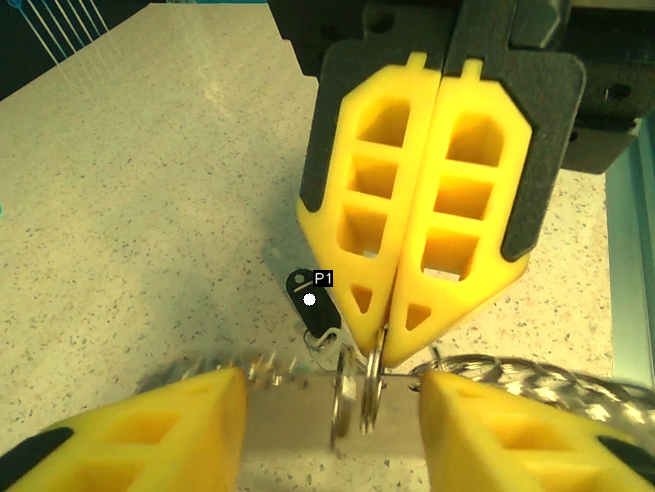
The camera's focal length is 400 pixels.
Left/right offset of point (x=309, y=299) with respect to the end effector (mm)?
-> left 15 mm
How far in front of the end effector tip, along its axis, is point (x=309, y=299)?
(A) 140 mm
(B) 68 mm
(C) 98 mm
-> A
